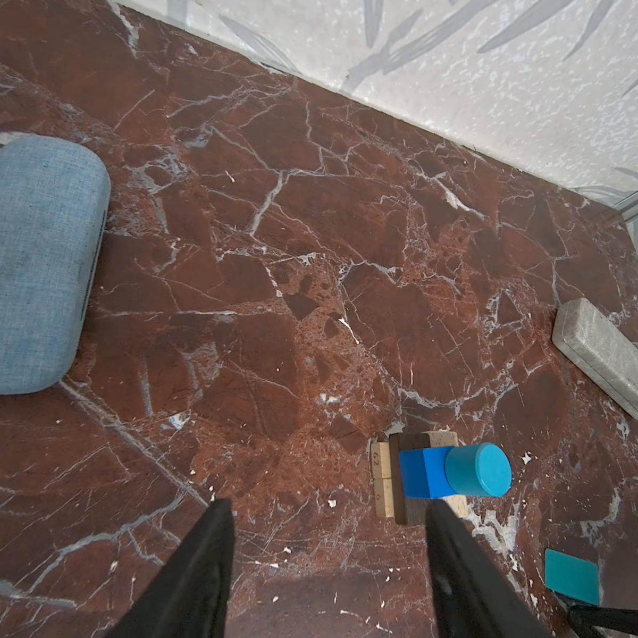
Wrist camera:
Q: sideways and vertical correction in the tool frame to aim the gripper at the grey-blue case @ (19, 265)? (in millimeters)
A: 174 mm to the left, 23 mm up
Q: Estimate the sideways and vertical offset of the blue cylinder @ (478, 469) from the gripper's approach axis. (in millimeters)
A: 91 mm to the right, 90 mm down
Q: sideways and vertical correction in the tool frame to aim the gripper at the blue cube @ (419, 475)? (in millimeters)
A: 61 mm to the right, 113 mm down
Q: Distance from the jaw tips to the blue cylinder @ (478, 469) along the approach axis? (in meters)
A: 0.096 m
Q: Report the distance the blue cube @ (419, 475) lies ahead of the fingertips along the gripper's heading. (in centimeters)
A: 11.3 cm
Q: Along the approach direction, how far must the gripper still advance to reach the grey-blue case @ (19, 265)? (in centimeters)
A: 13.2 cm
